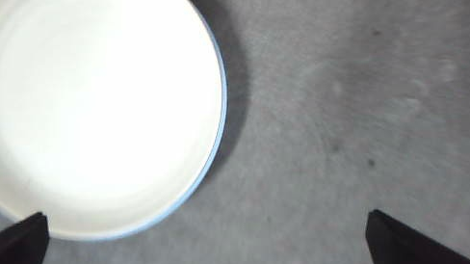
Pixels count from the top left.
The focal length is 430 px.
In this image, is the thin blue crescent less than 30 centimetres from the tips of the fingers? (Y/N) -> Y
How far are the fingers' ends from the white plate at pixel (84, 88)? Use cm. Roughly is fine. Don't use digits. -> twenty-three centimetres
